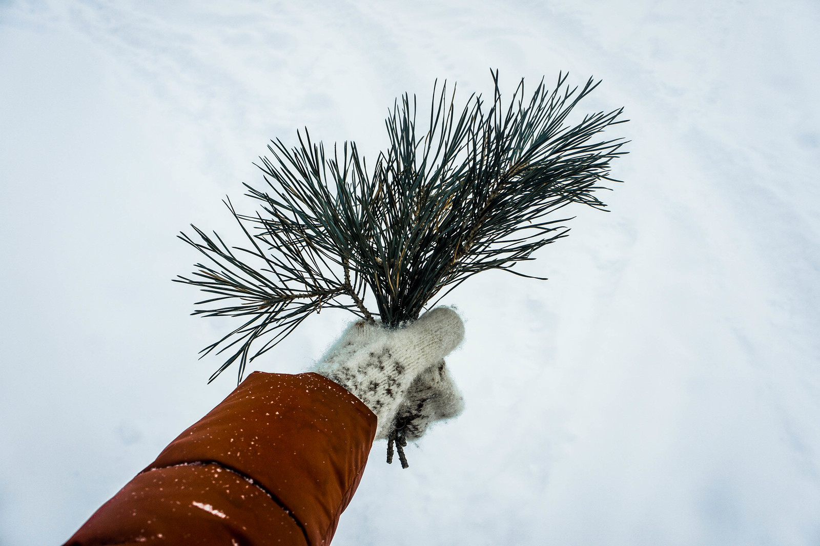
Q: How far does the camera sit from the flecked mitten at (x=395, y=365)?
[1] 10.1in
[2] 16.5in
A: 2
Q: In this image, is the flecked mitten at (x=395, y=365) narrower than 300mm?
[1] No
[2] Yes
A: 2
